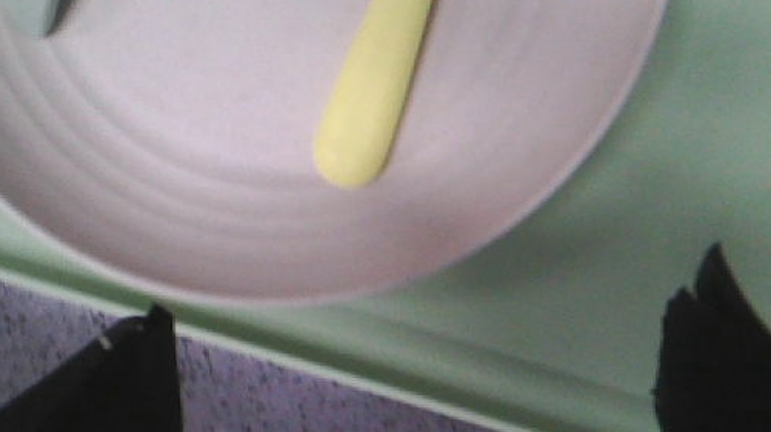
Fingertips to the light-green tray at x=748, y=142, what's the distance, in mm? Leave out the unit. 161
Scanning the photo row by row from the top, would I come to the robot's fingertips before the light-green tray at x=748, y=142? no
